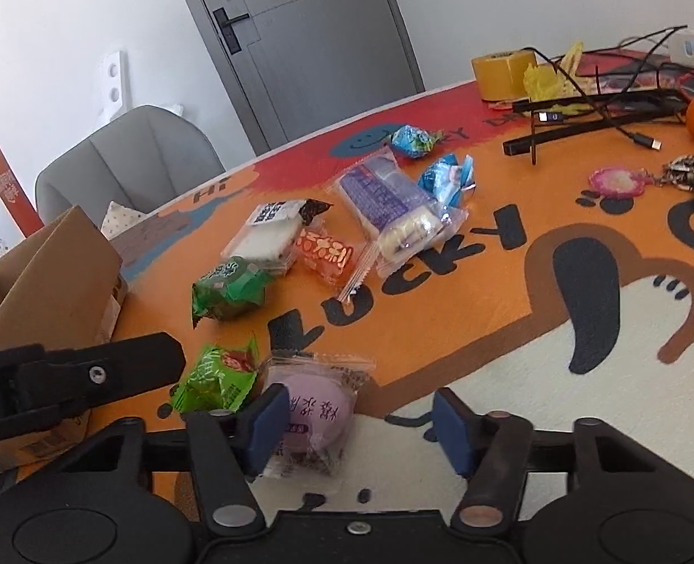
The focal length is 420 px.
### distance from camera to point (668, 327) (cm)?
about 14.7 centimeters

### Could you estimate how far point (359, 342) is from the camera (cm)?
about 21.3 centimeters

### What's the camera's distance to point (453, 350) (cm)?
about 18.7 centimeters

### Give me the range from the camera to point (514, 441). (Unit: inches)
about 3.1 inches

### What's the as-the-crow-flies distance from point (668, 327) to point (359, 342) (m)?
about 0.153 meters

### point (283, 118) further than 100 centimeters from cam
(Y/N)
Y

